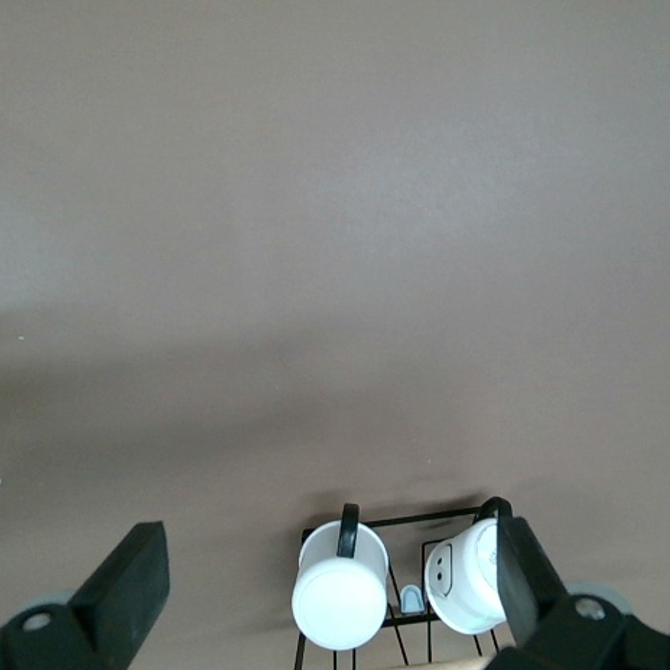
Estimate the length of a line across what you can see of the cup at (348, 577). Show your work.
Physical size ≈ 8.0 cm
Edge pixels: (297, 575), (384, 579)
Size in pixels = √((384 - 297)² + (579 - 575)²) = 87 px
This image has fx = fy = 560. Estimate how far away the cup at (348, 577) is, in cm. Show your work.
Depth = focal length × physical size / size in pixels = 560 × 8.0 / 87 = 51.5 cm
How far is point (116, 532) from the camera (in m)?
0.651
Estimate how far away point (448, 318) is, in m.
0.621
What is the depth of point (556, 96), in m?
0.588
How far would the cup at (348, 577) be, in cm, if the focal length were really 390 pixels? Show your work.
Depth = focal length × physical size / size in pixels = 390 × 8.0 / 87 = 35.9 cm
